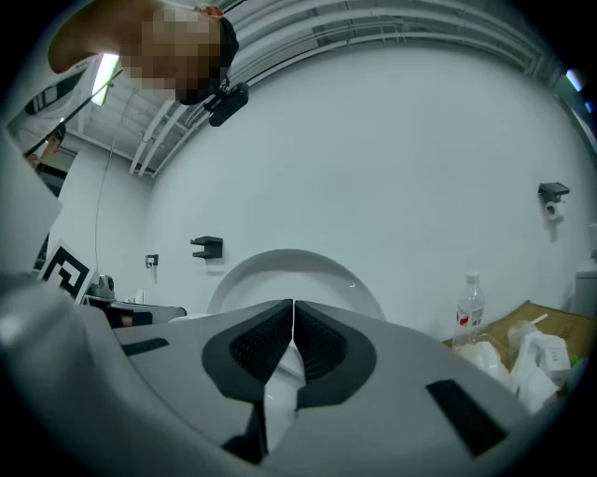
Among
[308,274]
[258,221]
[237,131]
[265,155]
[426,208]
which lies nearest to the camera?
[308,274]

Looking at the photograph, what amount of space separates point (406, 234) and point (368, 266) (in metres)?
0.151

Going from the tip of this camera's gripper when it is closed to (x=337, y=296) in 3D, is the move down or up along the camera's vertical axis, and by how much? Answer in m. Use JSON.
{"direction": "down", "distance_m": 0.048}

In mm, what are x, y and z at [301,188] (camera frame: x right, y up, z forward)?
(23, 176, 535)

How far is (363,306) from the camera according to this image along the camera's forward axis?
0.184m

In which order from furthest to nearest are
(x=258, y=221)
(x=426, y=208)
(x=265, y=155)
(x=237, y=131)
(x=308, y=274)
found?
(x=237, y=131)
(x=265, y=155)
(x=258, y=221)
(x=426, y=208)
(x=308, y=274)

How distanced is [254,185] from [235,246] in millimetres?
302

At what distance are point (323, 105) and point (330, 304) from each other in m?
0.878

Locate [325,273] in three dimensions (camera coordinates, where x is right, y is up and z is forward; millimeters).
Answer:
(48, -66, 224)

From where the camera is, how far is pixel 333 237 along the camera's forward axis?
452 millimetres

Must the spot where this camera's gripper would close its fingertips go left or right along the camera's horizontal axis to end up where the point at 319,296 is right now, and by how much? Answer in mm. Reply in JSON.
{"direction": "right", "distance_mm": 46}

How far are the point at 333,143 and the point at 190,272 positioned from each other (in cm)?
106.1

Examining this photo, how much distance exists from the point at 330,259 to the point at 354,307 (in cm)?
8.4

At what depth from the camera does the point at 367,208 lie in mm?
421

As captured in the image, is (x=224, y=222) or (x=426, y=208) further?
(x=224, y=222)

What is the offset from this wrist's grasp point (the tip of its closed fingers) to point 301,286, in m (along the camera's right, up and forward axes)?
(0.017, -0.039, 0.128)

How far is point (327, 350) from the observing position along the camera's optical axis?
66 mm

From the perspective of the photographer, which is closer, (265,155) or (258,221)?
(258,221)

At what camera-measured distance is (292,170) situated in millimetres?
572

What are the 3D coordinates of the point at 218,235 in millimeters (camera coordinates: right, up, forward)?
(-406, -8, 687)

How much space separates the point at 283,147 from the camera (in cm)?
62.2

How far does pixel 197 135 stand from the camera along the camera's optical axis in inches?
48.54

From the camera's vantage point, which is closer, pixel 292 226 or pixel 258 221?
pixel 292 226

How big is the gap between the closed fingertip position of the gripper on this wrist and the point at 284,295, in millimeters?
145

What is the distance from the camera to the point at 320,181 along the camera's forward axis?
0.508 meters

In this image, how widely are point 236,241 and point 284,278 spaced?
1.487ft

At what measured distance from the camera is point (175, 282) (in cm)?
83.3
